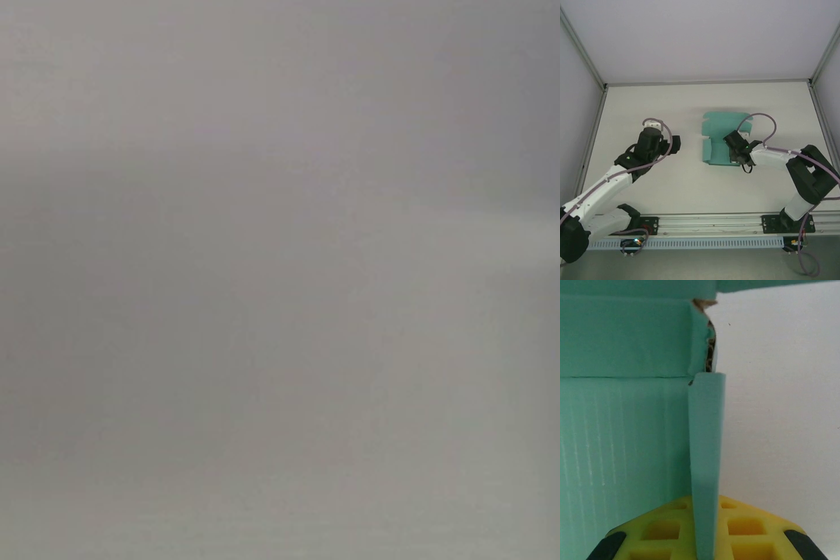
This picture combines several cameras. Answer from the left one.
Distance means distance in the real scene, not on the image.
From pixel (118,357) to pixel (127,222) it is 4.5 centimetres.
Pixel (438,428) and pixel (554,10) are 18.8 centimetres apart.
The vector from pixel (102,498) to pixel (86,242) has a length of 7.8 centimetres.
